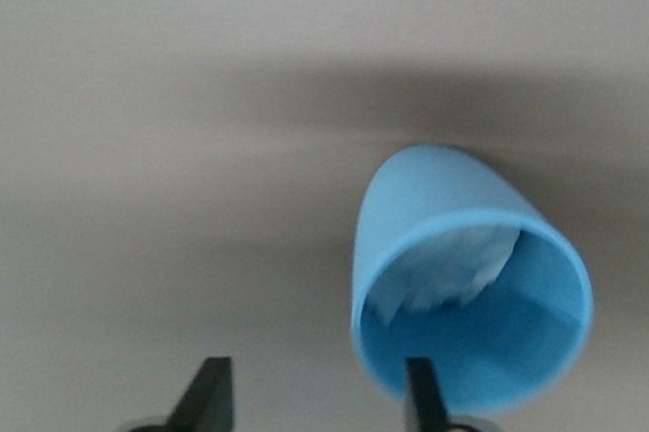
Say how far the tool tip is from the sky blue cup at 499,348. 3.8 in.
